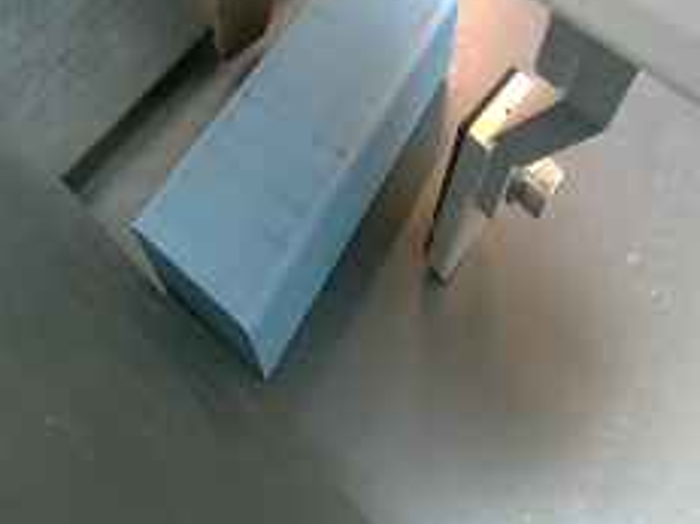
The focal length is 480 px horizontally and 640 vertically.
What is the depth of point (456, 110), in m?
0.156
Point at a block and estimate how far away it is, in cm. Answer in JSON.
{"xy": [253, 225], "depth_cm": 11.3}
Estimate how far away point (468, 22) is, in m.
0.174
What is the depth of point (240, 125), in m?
0.127
